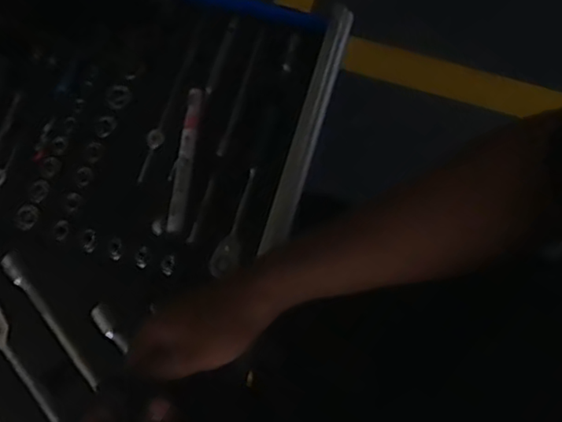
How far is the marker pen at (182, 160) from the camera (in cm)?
59.0
